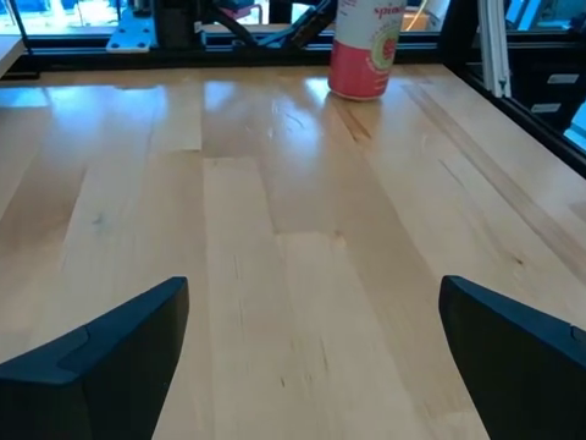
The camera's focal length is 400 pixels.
(1) Is the cola can at (369, 18) positioned to the left or right of the gripper in this frame?
a) left
b) right
Solution: b
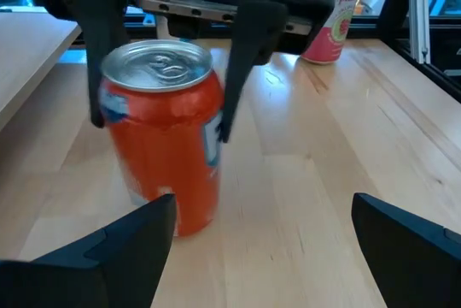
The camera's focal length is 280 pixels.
(2) Is the silver-lidded can at (156, 65) positioned to the left or right of the gripper in this frame?
a) right
b) left
Solution: b
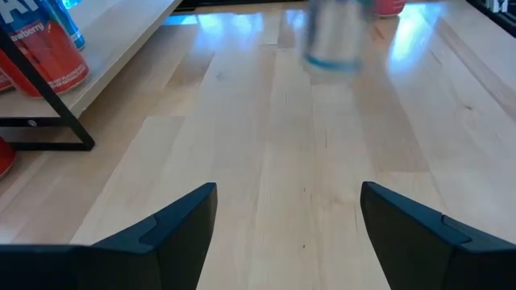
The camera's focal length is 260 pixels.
(3) Is the can at (29, 23) positioned to the left or right of the gripper in this frame?
a) left
b) right
Solution: a
